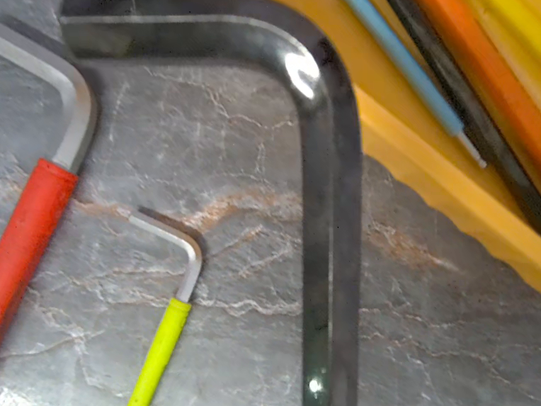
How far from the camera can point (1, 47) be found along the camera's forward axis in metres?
0.193

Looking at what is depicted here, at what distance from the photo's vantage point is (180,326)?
0.179 metres

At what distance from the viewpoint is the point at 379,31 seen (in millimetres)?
188

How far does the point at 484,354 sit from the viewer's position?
17.8cm

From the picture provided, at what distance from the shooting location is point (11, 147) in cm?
19.5

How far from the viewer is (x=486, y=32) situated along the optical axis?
191mm

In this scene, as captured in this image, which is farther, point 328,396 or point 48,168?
point 48,168

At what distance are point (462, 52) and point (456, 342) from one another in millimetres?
105

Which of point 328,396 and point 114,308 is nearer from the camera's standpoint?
point 328,396

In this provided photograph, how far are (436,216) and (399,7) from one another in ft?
0.244

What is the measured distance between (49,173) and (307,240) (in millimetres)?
138

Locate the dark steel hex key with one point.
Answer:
(329,239)

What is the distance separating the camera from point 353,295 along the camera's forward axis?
0.232 ft

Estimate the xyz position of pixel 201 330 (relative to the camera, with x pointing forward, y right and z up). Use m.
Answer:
(0.183, -0.026, -0.047)

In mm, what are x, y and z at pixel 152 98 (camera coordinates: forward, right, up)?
(196, -44, 36)

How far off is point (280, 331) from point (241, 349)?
1.6 cm

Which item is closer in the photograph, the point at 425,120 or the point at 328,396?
the point at 328,396

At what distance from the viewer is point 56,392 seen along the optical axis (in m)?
0.182
